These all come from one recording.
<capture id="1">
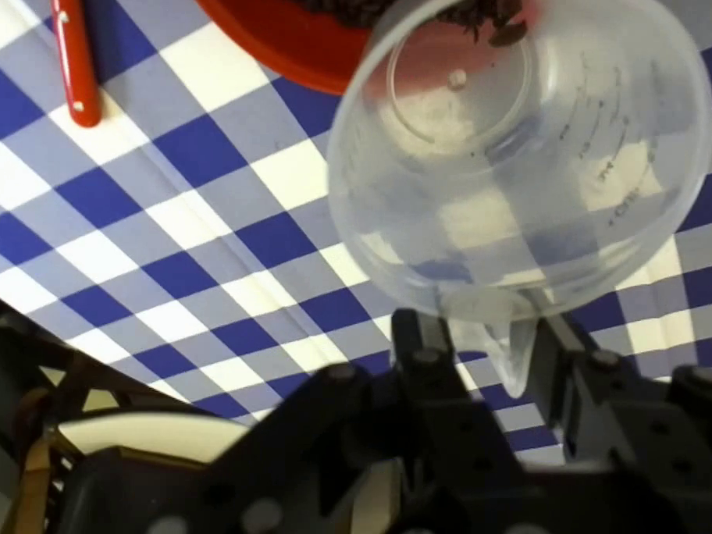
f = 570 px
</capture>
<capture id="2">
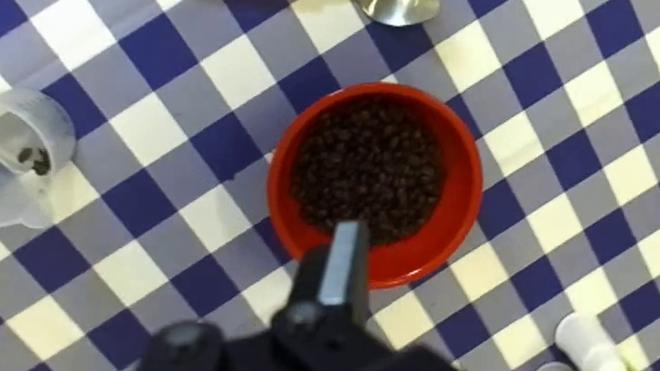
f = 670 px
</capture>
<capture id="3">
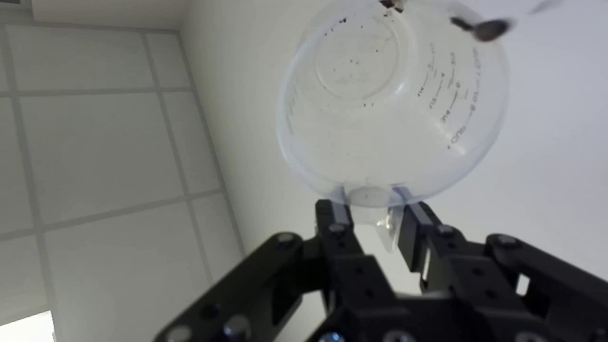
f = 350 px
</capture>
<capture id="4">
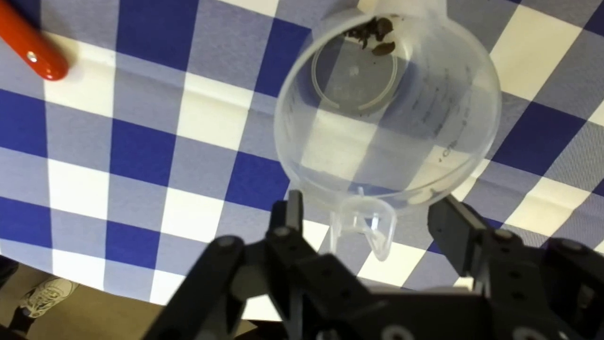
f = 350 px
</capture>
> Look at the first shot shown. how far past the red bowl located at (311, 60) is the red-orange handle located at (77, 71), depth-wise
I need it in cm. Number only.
5.0
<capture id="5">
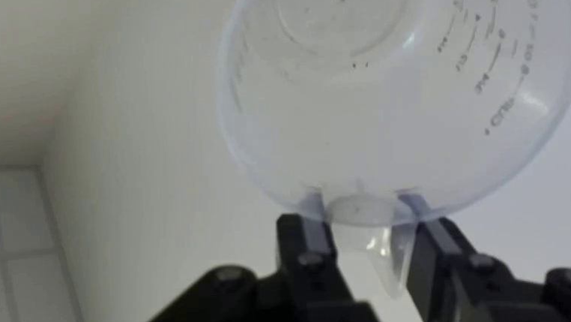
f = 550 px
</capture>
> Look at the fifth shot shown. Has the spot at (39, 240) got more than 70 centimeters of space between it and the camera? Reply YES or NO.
YES
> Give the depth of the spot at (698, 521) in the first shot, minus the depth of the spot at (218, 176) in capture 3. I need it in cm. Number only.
-108.4
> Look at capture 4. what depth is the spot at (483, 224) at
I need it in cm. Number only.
13.3
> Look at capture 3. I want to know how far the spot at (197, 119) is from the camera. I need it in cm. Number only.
117.1
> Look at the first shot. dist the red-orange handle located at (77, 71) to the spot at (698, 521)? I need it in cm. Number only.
33.9
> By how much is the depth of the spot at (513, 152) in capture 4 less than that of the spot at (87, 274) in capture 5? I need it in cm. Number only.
82.6
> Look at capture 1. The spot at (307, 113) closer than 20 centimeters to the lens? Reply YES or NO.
NO
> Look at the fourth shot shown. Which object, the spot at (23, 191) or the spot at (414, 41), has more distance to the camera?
spot at (23, 191)
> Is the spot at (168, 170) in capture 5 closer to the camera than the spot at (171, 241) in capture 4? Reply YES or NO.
NO
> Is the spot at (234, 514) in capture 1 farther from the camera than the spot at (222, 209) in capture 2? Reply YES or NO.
NO
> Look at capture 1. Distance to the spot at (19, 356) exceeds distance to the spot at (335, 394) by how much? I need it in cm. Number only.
90.6
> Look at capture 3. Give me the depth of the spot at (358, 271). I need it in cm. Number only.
9.6
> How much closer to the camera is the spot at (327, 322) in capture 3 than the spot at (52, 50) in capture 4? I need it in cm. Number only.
10.6
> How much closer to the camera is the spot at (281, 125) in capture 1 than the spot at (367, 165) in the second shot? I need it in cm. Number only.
18.2
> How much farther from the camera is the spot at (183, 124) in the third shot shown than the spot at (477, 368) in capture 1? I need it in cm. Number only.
64.3
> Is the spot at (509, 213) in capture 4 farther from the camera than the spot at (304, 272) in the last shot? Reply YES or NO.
YES
